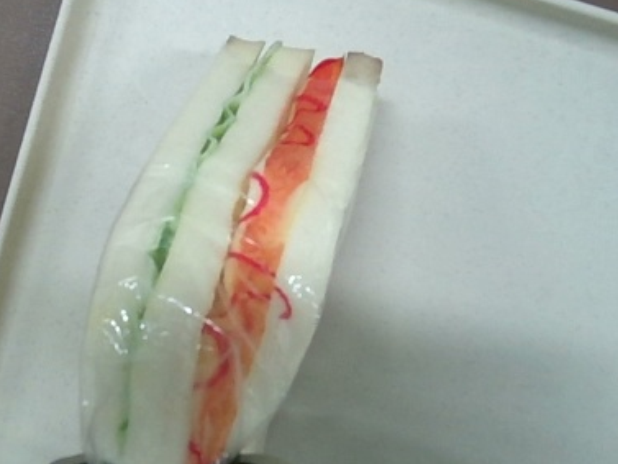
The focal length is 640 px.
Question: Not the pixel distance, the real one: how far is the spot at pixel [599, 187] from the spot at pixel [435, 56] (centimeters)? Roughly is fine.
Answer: I get 7 centimeters.

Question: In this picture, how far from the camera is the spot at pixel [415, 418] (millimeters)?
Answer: The depth is 224 millimeters.

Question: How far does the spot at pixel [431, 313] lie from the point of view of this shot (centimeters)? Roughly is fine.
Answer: I'd estimate 22 centimeters.

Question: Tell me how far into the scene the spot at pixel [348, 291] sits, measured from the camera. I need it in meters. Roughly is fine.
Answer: Roughly 0.22 meters.

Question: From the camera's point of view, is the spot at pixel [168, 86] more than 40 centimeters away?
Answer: No

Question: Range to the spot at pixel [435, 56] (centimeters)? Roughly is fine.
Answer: It's 22 centimeters away.

